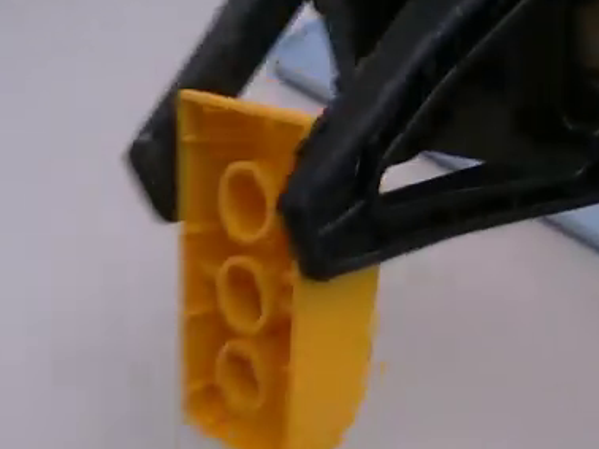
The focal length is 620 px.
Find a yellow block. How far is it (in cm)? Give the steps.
Position in the image: (335, 365)
Opposite edges: (182, 291), (376, 286)
Apparent size = sqrt((376 - 182)^2 + (291 - 286)^2) = 194 px
Physical size: about 3.1 cm
Depth = focal length * physical size / apparent size = 620 * 3.1 / 194 = 9.9 cm
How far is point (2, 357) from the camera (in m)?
0.259
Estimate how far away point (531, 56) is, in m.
0.116
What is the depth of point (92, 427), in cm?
25.3
